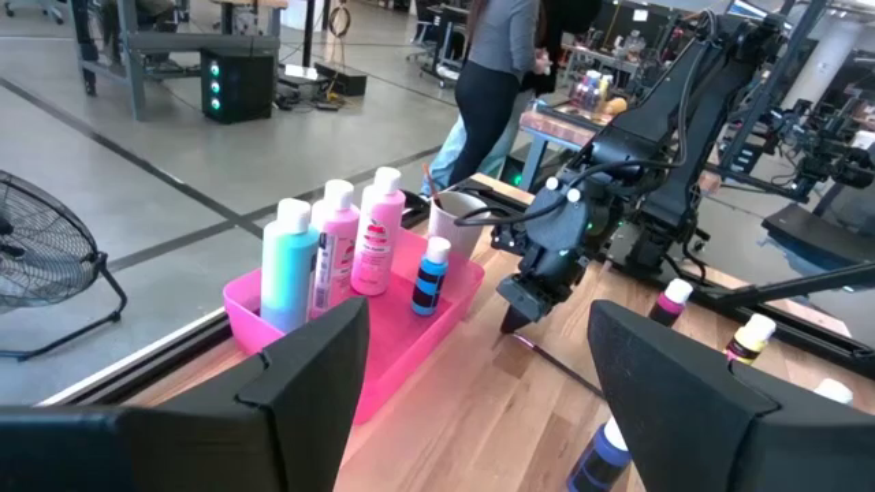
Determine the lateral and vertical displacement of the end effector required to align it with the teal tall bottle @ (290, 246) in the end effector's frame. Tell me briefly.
Shift 143 millimetres left and 75 millimetres down.
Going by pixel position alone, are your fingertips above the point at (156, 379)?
Yes.
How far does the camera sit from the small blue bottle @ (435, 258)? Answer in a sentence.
The distance between the lens and the small blue bottle @ (435, 258) is 520 millimetres.
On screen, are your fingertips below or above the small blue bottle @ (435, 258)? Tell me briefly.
The fingertips appear below the small blue bottle @ (435, 258) in the image.
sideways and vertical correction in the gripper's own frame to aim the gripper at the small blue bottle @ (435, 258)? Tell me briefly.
Move the gripper 17 millimetres left and 132 millimetres down.
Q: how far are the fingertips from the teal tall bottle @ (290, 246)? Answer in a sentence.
The distance separating the teal tall bottle @ (290, 246) from the fingertips is 314 millimetres.
